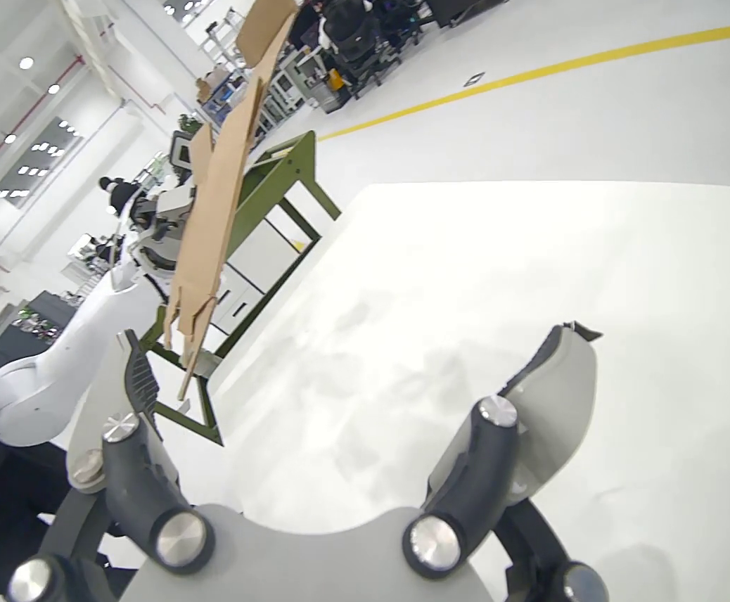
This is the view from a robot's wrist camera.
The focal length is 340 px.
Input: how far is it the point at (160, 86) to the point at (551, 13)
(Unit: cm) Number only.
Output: 579
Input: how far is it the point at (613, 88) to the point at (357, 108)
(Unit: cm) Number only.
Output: 328
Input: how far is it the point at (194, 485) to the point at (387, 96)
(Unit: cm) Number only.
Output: 390
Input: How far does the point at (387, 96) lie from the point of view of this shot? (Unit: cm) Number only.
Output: 364
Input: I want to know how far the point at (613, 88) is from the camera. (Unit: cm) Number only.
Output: 146
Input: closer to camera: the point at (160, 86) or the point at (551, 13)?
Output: point at (551, 13)
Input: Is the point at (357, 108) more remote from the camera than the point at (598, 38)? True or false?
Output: True
